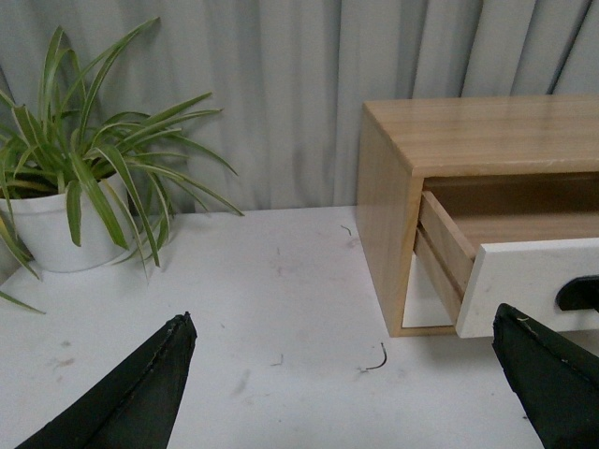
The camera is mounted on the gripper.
Tell me the distance between the camera and the white pot at 51,234.
Answer:
about 49.4 centimetres
Which is at a greater distance from the camera, point 469,164 or point 363,33?
Answer:
point 363,33
Now find how far point 184,166 is from the white pot at 51,234.
Answer:
about 22.3 centimetres
i need the depth for point 285,145
Answer:
about 62.2 centimetres
Which sits further from the lens, point 184,166 or point 433,387?
Answer:
point 184,166
Camera-to-point 213,58 range?
Answer:
about 54.4 centimetres
Along the viewing direction, how far away is point 289,409?
Answer:
about 35.3 centimetres
